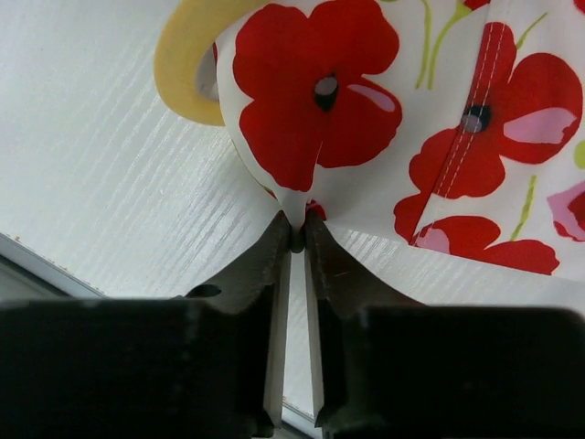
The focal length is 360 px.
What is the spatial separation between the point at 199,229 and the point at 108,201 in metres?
0.041

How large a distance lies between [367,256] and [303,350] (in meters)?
0.056

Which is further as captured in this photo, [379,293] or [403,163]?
[403,163]

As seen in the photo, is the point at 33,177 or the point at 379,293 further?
the point at 33,177

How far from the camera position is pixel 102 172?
15.8 cm

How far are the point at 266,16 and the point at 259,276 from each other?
0.100 m

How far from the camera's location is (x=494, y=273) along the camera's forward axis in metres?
0.162

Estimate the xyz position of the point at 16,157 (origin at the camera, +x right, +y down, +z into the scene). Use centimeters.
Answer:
(-11.6, -2.6, 15.8)

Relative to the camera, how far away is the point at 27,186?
0.522 ft

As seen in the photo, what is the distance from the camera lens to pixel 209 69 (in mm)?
143

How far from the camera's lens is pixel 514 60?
0.137 m

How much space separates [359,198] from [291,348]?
0.079 meters

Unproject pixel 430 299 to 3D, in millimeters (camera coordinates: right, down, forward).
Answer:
(66, 37, 164)

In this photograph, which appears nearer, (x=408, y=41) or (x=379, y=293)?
(x=379, y=293)

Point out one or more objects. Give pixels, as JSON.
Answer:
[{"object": "pale yellow plastic hanger", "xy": [186, 69]}]

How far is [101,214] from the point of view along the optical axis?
160 mm

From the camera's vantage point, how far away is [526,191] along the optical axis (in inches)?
5.84

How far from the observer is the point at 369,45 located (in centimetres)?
13.8
